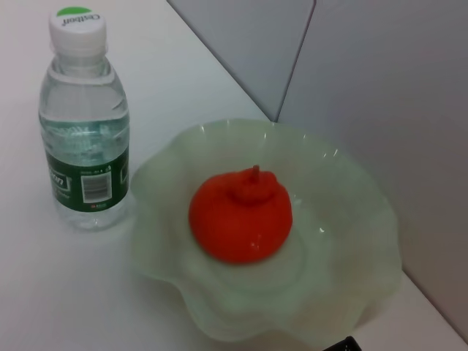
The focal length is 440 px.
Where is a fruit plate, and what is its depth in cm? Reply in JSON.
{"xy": [337, 265], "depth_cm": 37.7}
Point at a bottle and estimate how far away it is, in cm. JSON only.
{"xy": [83, 107], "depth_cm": 28.4}
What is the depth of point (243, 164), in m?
0.413
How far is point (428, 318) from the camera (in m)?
0.375
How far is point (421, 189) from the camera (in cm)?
36.3
